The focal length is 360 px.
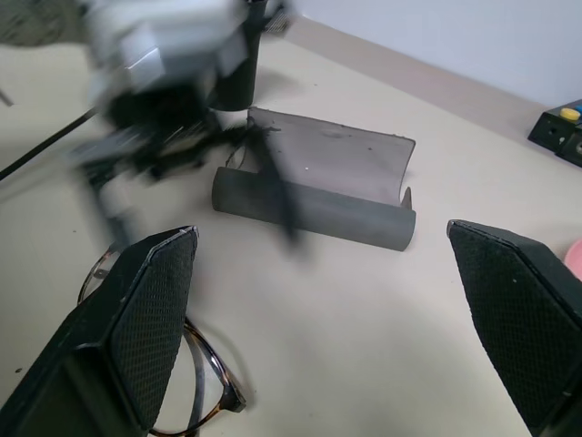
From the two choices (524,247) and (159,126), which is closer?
(524,247)

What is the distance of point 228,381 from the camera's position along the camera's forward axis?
183 mm

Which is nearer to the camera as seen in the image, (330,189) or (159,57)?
(159,57)

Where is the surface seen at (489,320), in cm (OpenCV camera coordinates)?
(4.7, 2.3, 8.1)

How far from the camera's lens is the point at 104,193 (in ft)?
0.597

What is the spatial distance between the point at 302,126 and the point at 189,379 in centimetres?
21.6

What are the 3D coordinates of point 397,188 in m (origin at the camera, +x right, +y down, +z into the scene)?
(0.099, -0.026, 0.317)

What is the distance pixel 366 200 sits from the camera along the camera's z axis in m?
0.281

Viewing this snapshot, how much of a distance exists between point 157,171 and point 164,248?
0.123 metres

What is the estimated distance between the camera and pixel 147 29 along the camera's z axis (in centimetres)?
13.2

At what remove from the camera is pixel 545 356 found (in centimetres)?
6.4

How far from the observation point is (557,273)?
0.066m

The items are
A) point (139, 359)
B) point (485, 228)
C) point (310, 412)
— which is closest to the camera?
point (139, 359)

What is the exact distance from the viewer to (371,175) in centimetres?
31.8

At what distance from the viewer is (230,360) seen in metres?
0.201

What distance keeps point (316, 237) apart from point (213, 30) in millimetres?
176

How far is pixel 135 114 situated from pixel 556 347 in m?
0.165

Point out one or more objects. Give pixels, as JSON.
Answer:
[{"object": "grey case", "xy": [318, 182]}]
